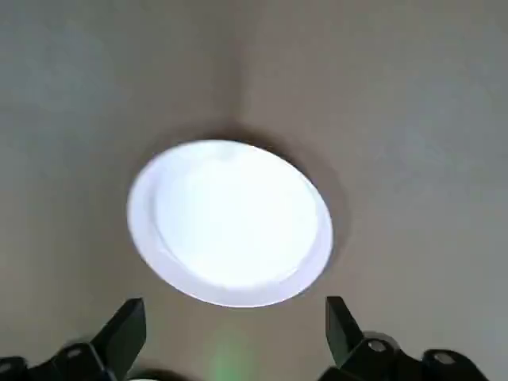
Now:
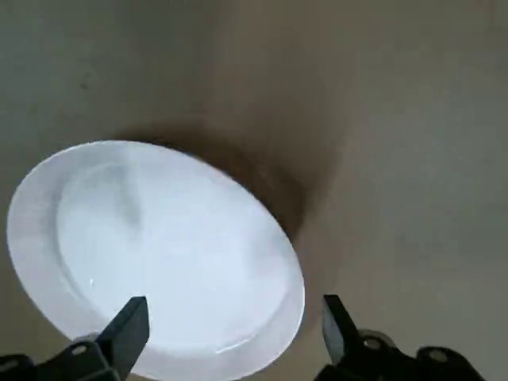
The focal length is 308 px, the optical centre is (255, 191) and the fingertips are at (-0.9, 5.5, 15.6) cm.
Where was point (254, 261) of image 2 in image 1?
[294, 215]
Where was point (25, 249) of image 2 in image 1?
[138, 223]
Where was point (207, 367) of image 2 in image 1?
[262, 295]
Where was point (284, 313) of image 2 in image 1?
[316, 250]
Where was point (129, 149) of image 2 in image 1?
[211, 147]
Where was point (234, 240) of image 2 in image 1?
[279, 203]
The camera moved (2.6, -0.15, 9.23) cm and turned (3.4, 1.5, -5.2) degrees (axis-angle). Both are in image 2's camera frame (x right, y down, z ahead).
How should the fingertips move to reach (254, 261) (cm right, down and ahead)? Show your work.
In image 1: (294, 215)
Lens distortion: small
With the camera's turn undone = (294, 215) rotated by (-3.4, -1.5, 5.2) degrees = (283, 236)
Parallax in x = 283 − 254 = 29 px
Pixels from centre = 283 − 255 = 28 px
Depth = (focal length × move right − pixels from centre × move ahead) ÷ parallax = (308 × 2.6 − 28 × 9.23) ÷ 29 = (800.8 − 258.44) ÷ 29 = 542.36 ÷ 29 = 18.7 cm
Right of the camera = (x − centre x) × depth ÷ focal length = (254 − 255) × 18.7 ÷ 308 = -0.1 cm
Down from the camera = (y − centre y) × depth ÷ focal length = (261 − 191) × 18.7 ÷ 308 = 4.2 cm
From the fingertips = (right, down, depth) − fingertips = (-0.1, 4.2, 18.7) − (-0.9, 5.5, 15.6) = (0.8, -1.3, 3.1) cm
Would the fingertips close on that exact spot? no
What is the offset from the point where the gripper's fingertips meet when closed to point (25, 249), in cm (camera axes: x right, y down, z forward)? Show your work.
In image 1: (138, 223)
Lens distortion: small
With the camera's turn undone = (138, 223) rotated by (-3.4, -1.5, 5.2) degrees = (125, 231)
Parallax in x = 125 − 25 = 100 px
Pixels from centre = 125 − 255 = -130 px
Depth = (focal length × move right − pixels from centre × move ahead) ÷ parallax = (308 × 2.6 − (-130) × 9.23) ÷ 100 = (800.8 − (-1199.9)) ÷ 100 = 2000.7 ÷ 100 = 20.0 cm
Right of the camera ≈ -15.1 cm
Down from the camera ≈ 3.8 cm
From the fingertips = (right, down, depth) − fingertips = (-15.1, 3.8, 20.0) − (-0.9, 5.5, 15.6) = (-14.2, -1.7, 4.4) cm
Would the fingertips close on that exact spot? no
